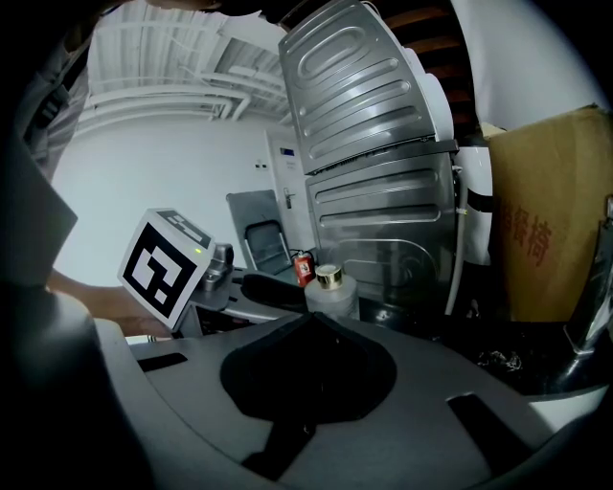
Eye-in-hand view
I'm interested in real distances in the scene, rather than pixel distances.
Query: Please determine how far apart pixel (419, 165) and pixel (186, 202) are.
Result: About 73.1 inches apart.
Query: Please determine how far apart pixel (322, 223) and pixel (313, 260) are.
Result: About 19.8 inches apart.
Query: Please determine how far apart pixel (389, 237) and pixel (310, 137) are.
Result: About 17.7 inches apart.
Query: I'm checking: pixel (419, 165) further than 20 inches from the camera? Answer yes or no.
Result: no
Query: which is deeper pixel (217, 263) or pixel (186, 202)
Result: Pixel (186, 202).
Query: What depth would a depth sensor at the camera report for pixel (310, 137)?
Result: It's about 18.3 inches away.
